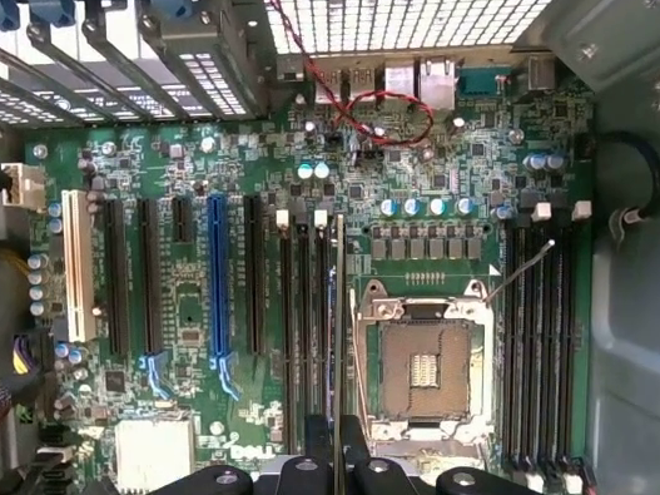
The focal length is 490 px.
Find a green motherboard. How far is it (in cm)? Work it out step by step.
Position in the image: (442, 214)
Opposite edges: (32, 308), (589, 274)
Apparent size = √((589 − 32)² + (308 − 274)²) = 558 px
Actual size ≈ 31.6 cm
Distance = focal length × actual size / apparent size = 490 × 31.6 / 558 = 27.7 cm
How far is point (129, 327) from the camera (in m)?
0.29
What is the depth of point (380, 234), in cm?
27.7
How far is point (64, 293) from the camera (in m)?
0.29
